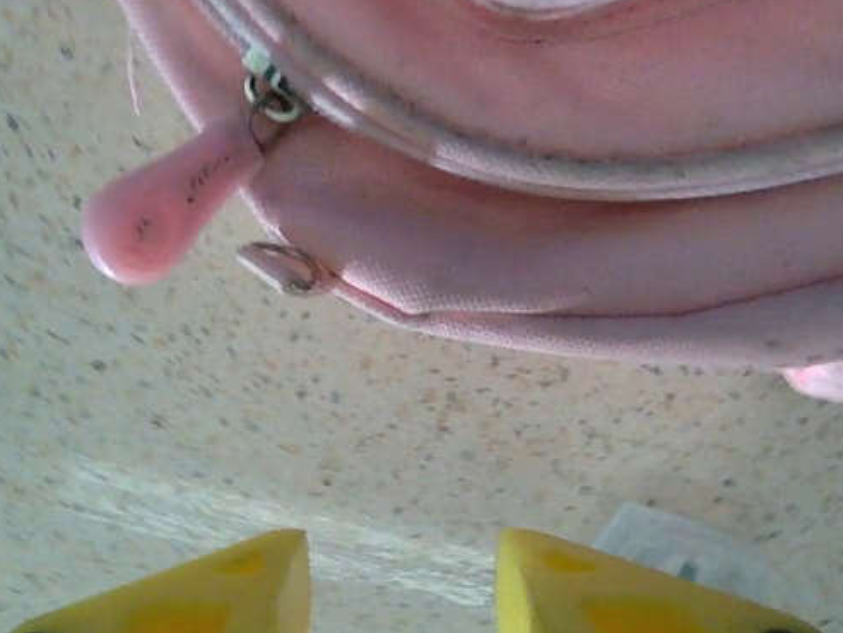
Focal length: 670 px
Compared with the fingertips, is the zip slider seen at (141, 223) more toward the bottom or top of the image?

Top.

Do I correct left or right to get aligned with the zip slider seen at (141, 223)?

Left.

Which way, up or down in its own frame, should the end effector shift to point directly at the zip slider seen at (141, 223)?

Up.

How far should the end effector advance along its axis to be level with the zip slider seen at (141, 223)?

About 0.016 meters.

